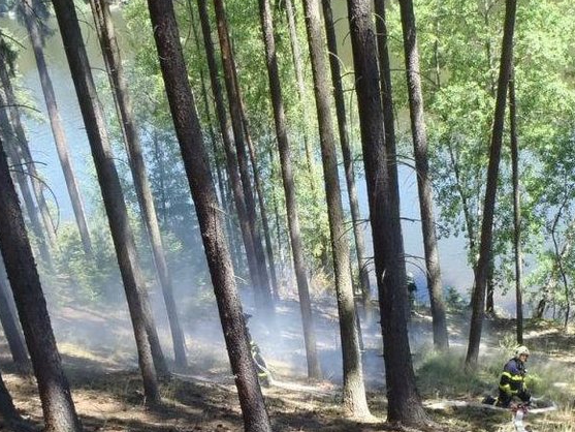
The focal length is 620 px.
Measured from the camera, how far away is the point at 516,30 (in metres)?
19.8

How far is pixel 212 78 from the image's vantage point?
16239mm

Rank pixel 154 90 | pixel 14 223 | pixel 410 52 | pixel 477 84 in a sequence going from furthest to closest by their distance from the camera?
1. pixel 154 90
2. pixel 477 84
3. pixel 410 52
4. pixel 14 223

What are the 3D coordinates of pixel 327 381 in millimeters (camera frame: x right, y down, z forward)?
(1001, 4089, 14967)

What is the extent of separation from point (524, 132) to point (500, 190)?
323cm

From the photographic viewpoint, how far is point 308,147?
73.6 ft

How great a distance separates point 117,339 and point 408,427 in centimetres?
1335

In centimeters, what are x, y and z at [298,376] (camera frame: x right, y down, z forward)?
(31, 417, 1585)

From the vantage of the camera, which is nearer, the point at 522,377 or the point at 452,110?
the point at 522,377

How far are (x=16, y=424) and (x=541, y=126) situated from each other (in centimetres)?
1847

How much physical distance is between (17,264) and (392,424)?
5654 mm

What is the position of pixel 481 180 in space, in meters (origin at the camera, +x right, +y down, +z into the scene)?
(7.46, -1.38, 23.08)

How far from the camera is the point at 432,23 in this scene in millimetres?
21567

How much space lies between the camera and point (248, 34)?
2244 cm

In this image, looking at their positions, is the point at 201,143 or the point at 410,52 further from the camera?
the point at 410,52

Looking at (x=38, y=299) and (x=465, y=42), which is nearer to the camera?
(x=38, y=299)

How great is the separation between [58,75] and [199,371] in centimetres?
4248

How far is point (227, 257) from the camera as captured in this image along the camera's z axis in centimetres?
758

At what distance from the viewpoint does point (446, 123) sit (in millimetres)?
21741

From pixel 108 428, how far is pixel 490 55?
17.1 m

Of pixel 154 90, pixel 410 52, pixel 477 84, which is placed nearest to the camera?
pixel 410 52

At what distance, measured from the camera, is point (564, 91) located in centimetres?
1986

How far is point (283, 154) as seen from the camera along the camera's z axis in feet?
45.3
